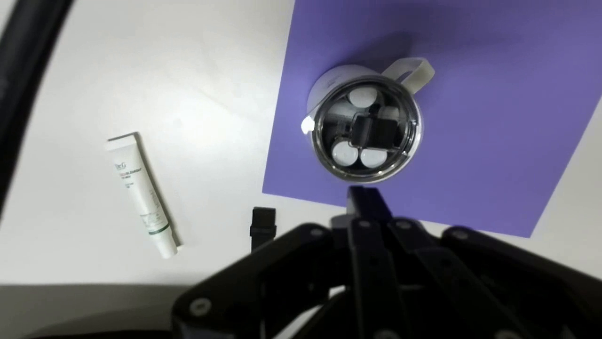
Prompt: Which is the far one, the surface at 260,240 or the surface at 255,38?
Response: The surface at 260,240 is the farther one.

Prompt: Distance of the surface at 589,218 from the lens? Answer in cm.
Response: 41.3 cm.

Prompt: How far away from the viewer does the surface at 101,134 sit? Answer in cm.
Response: I'd estimate 35.9 cm.

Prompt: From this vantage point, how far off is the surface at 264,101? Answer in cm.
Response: About 35.1 cm.

